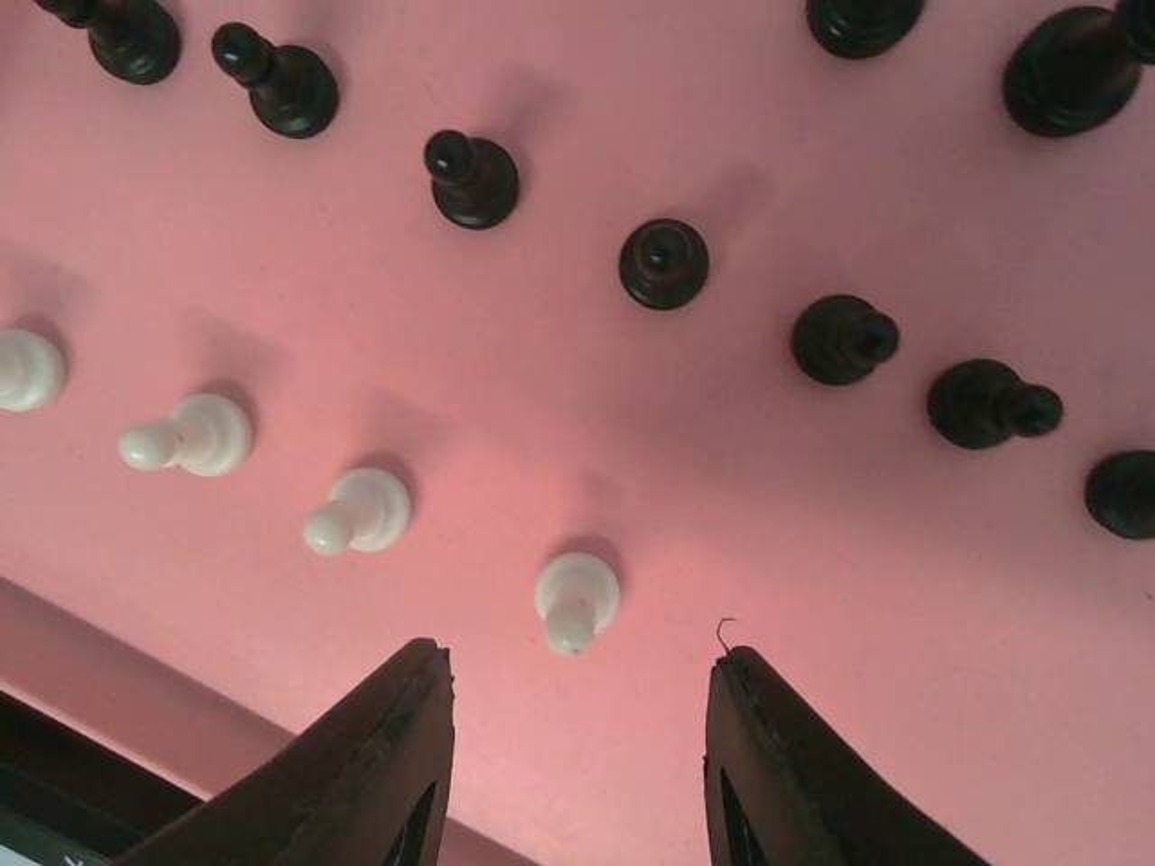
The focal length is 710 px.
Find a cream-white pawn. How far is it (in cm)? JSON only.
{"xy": [580, 594], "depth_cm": 12.6}
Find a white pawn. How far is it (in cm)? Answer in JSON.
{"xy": [367, 513], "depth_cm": 12.6}
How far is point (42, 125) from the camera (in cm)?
13.5
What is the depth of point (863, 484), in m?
0.13
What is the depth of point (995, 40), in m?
0.12
